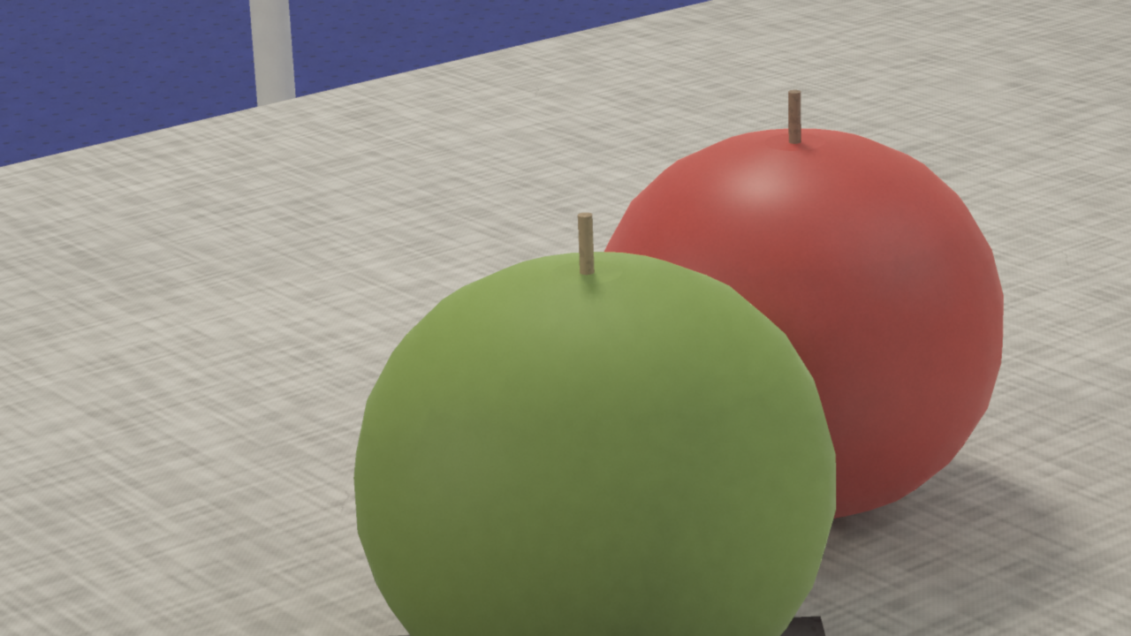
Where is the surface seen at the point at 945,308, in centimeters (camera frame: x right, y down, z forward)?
(7.2, -0.2, 52.4)

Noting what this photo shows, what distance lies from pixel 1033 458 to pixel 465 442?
0.179 metres

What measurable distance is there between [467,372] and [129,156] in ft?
1.254

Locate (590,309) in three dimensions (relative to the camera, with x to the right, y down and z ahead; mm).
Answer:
(4, -1, 455)

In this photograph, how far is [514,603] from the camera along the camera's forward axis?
0.445 meters

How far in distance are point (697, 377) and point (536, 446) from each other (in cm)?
2.9

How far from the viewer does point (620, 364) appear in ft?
1.462

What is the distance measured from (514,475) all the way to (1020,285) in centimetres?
27.1

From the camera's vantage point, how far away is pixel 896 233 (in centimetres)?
52.3

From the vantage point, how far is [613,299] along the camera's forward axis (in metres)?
0.457

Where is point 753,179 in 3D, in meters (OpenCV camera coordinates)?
(0.036, -0.026, 0.530)

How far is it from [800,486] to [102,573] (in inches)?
6.29

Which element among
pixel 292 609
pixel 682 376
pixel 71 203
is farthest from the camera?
pixel 71 203

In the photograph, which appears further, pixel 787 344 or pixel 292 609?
pixel 292 609

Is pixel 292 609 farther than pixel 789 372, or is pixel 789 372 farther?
pixel 292 609

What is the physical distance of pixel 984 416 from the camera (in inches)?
23.84

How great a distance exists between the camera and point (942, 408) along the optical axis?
528 millimetres

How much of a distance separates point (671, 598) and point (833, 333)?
0.088 m

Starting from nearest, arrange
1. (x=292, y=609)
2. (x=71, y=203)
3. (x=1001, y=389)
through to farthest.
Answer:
(x=292, y=609), (x=1001, y=389), (x=71, y=203)

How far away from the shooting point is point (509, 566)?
443 millimetres

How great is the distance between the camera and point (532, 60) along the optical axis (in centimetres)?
89.7

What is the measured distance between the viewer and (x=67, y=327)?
26.75 inches

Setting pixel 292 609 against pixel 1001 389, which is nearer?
pixel 292 609
